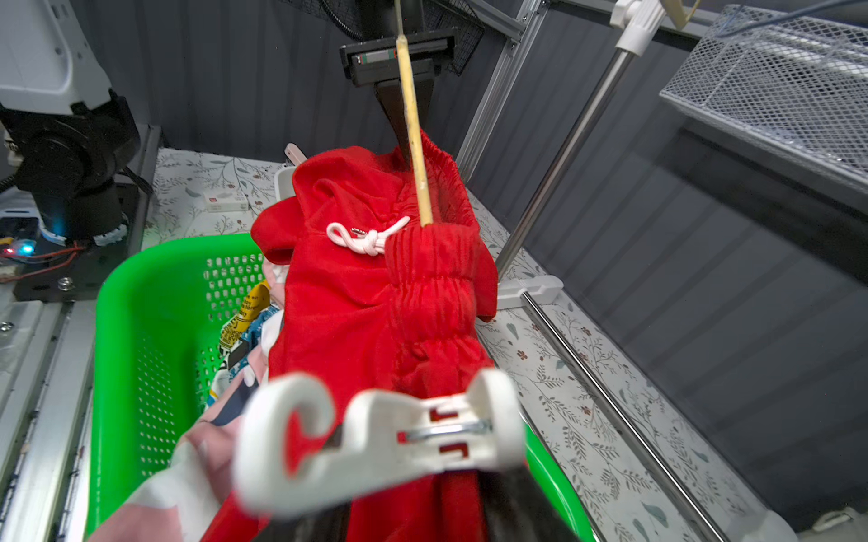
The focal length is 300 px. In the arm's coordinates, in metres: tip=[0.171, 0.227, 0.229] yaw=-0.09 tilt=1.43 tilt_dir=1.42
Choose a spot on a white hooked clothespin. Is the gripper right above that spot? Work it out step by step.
White hooked clothespin: at (375, 437)
Where the gripper would land: (422, 439)
Offset right in the picture ~ -0.020 m
Offset up in the picture ~ -0.015 m
Picture right, in the arm's axes = (cos(yaw), sin(yaw)) = (cos(-0.09), sin(-0.09)) = (0.996, -0.090)
Picture up, in the arm's axes = (-sin(yaw), cos(yaw)) = (0.090, 0.996)
Move = offset right * picture right + offset up * picture up = -0.020 * (0.996, -0.090) + (-0.015) * (0.090, 0.996) = (-0.021, -0.013) m
New position = tip + move = (0.171, 0.227) + (-0.021, -0.013) = (0.150, 0.214) m
Distance to move = sqrt((-0.021)**2 + (-0.013)**2) = 0.025 m
Lined up (within 0.02 m)? 0.025 >= 0.02, so no
